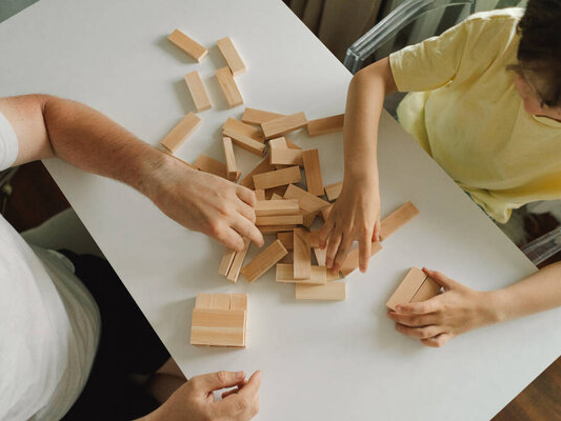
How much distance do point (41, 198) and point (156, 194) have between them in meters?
1.23

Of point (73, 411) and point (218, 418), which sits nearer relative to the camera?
point (218, 418)

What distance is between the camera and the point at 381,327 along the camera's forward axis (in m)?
0.90

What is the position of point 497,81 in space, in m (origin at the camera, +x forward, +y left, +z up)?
(1.02, -0.48, 0.28)

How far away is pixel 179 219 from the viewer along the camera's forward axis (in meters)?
0.93

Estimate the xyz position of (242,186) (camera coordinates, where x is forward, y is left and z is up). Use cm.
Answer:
(95, 8, 5)

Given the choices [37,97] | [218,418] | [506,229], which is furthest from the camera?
[506,229]

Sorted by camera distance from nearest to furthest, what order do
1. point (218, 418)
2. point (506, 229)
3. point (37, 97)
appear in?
point (218, 418) → point (37, 97) → point (506, 229)

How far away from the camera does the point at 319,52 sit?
1105 millimetres

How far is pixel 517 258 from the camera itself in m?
0.96

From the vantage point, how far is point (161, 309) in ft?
2.99

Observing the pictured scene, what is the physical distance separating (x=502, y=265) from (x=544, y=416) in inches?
43.4

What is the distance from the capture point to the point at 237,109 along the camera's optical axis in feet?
3.52

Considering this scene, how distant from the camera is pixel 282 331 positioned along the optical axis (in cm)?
89

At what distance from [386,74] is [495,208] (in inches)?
19.7

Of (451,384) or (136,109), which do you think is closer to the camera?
(451,384)

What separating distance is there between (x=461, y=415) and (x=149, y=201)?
2.44 ft

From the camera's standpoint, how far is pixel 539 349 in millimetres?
899

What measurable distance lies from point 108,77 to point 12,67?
0.23 metres

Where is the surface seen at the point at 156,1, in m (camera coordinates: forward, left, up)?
(1.16, 0.31, 0.52)

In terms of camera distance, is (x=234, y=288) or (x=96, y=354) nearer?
(x=234, y=288)

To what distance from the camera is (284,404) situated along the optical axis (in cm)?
85

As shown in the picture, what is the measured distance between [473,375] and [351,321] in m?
0.25
